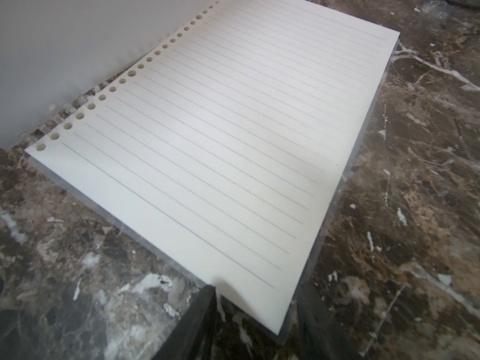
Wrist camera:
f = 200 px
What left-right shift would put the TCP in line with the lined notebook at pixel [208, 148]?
left by 33 millimeters
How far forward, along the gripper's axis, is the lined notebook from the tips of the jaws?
66 millimeters
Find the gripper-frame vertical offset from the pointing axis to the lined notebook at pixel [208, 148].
up by 45 millimeters
